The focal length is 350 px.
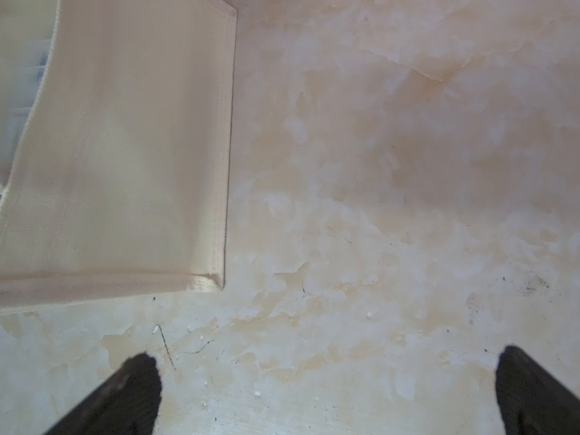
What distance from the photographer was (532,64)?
24.1 centimetres

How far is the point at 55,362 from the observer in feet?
1.059

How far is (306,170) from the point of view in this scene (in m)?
0.283

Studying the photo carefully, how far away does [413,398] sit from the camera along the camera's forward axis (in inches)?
9.51

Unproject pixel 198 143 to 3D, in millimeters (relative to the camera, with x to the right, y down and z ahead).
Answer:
(-69, -54, 273)

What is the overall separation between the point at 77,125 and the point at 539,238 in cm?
29.2

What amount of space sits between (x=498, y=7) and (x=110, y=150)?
30.1cm

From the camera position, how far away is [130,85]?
21.1cm

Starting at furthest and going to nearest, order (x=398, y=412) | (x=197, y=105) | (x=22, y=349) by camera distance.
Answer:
(x=22, y=349), (x=197, y=105), (x=398, y=412)

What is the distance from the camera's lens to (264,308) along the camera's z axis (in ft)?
0.914

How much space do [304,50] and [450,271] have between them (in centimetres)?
20.9

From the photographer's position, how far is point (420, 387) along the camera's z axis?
0.241m

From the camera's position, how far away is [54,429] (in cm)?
8.0

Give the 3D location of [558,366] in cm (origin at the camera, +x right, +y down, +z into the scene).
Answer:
(17.6, 9.0, 21.9)

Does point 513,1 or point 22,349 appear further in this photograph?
point 22,349

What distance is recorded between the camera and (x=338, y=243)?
0.269 meters

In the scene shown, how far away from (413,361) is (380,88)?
0.195 m

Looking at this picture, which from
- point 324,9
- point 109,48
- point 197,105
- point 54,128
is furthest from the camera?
point 324,9

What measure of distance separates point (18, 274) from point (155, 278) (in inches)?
3.04

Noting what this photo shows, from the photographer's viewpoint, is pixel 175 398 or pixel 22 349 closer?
pixel 175 398

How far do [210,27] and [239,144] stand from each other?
9.3 cm

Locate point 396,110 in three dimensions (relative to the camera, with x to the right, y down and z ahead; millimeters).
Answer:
(87, -81, 268)

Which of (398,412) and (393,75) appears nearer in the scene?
(398,412)
